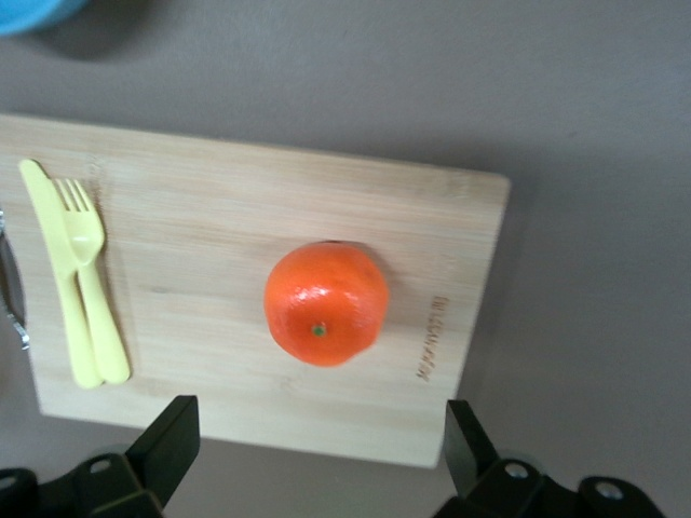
Prompt: which one is more distant the spot at pixel (627, 237) or the spot at pixel (180, 498)
Response: spot at pixel (180, 498)

Prompt: How far from the camera would you say the spot at pixel (533, 21) is (centimeters)?
Response: 23.5

Prompt: how much behind the spot at pixel (4, 213) is the spot at pixel (189, 488)
I need it in centimeters.
Response: 9.6

Prompt: Find the distance between the spot at pixel (71, 58) and the camera. I need it in centimeters.
Response: 25.2

Prompt: If I drew a straight line from the spot at pixel (417, 80) to the spot at pixel (533, 21), how long would it be (centimeters)?
Response: 7.1

Prompt: Distance of the spot at pixel (417, 80) from the lens (centimeters)?
Response: 24.9

